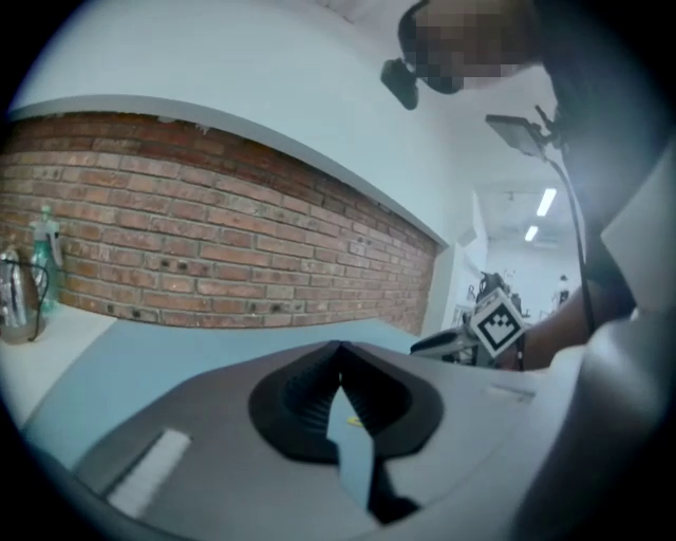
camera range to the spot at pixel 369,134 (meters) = 0.56
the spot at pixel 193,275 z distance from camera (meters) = 0.39
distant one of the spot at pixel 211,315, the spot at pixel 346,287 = spot at pixel 346,287
